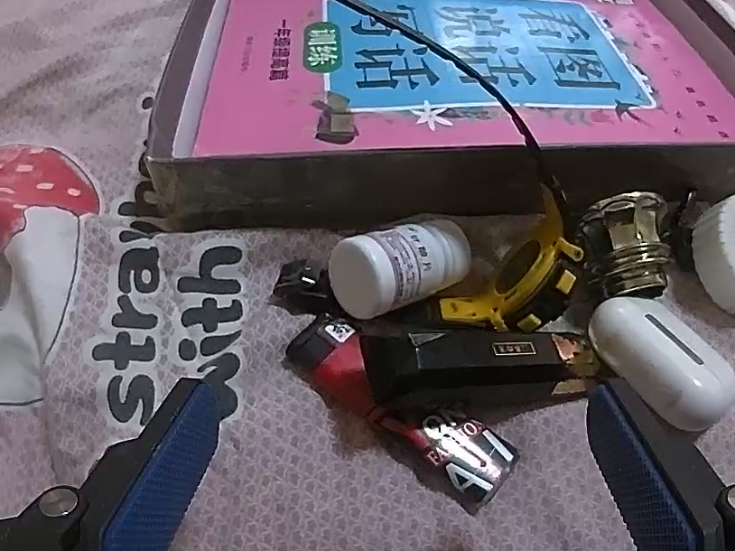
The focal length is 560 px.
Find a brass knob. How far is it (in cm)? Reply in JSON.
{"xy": [626, 241], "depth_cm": 19.8}
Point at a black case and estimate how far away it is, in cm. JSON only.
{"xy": [472, 363], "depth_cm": 16.0}
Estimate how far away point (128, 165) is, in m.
0.225
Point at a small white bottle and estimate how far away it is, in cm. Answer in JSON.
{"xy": [397, 266], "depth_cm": 17.9}
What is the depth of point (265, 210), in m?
0.203
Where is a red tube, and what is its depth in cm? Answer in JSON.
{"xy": [404, 429], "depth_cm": 16.4}
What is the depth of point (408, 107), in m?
0.252
